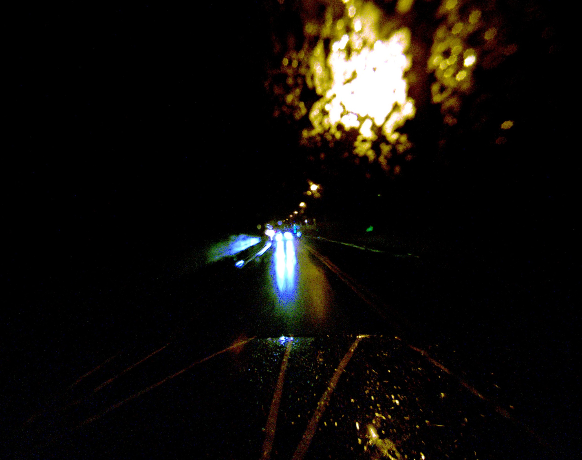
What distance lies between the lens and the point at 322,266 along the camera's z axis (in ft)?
30.9

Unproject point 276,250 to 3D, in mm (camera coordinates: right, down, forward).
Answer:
(-1311, 1519, 17211)

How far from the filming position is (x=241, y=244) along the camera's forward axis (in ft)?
48.5

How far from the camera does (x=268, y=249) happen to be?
1776cm

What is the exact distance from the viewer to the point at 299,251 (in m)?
16.1

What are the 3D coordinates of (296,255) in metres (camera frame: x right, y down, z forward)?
(0.29, 1.51, 13.57)

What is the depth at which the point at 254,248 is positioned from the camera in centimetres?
1795

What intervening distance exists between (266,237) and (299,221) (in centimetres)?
3345

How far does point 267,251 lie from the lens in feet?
54.6

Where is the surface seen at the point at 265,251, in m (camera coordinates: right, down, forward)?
(-2.12, 1.54, 16.49)

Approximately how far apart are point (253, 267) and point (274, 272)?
1812 mm

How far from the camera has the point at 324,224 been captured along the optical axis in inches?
1440

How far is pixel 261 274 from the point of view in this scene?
26.0ft

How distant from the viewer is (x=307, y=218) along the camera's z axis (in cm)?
5232

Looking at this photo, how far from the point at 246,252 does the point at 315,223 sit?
31.2 meters
